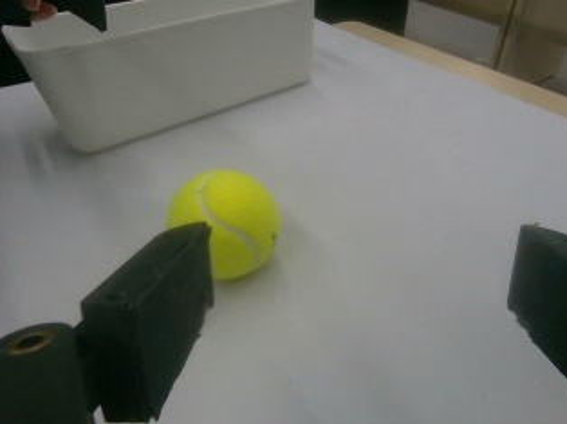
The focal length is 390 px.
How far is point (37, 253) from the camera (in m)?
0.268
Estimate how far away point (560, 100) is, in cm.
46.5
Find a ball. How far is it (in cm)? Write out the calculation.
Position in the image: (224, 222)
Edge pixels: (190, 180), (266, 262)
Size in the image = sqrt((266 - 190)^2 + (262 - 180)^2) = 112 px
Actual size: about 6.4 cm
Depth = focal length * actual size / size in the image = 390 * 6.4 / 112 = 22.3 cm
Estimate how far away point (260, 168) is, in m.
0.339
